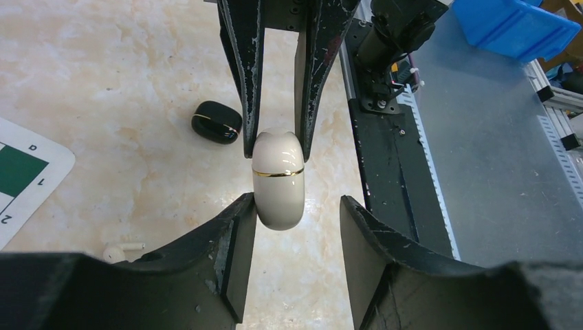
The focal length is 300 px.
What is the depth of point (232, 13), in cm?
11.6
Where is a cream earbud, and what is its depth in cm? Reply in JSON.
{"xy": [278, 157], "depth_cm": 12.0}
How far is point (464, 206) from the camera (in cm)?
43.5
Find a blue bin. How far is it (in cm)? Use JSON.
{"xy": [509, 27], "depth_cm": 60.7}
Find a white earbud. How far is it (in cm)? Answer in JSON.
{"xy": [110, 252], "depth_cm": 24.6}
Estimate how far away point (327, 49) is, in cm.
12.7
